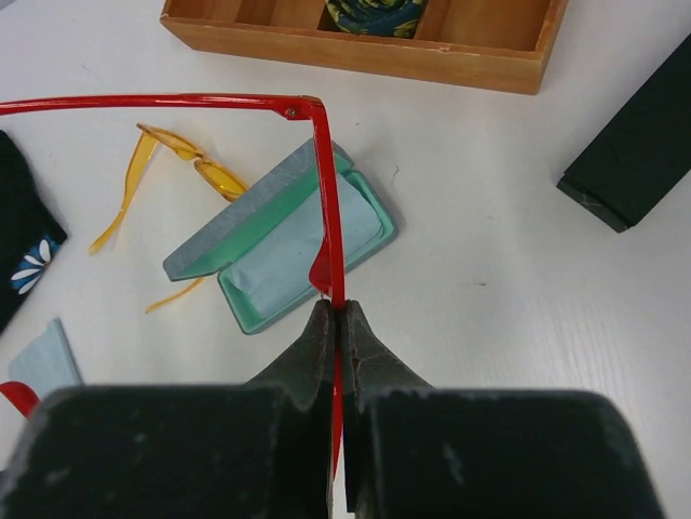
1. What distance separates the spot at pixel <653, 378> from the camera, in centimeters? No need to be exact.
27 cm
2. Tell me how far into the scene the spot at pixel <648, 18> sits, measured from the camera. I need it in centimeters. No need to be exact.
29 cm
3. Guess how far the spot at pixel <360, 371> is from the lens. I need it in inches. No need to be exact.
3 in
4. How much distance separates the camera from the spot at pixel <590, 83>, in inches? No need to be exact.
12 in
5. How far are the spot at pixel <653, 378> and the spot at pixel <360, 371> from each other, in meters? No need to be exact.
0.27 m
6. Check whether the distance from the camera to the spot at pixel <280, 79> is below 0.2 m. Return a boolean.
False
